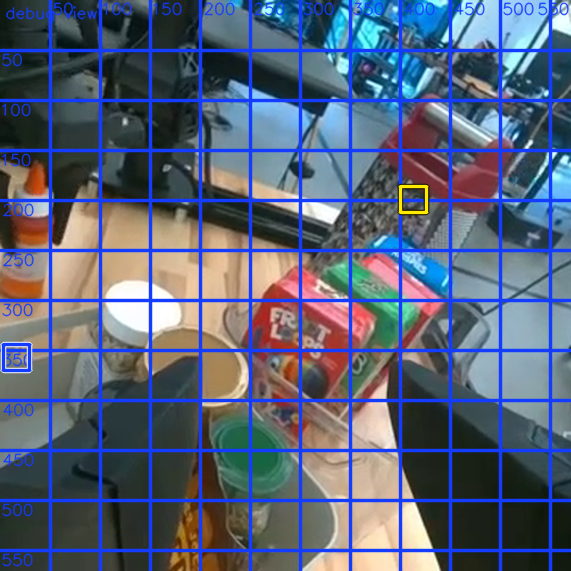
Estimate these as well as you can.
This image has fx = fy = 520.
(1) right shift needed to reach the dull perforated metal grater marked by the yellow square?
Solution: yes
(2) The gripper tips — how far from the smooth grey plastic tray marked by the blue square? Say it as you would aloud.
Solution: two hundred fifty millimetres
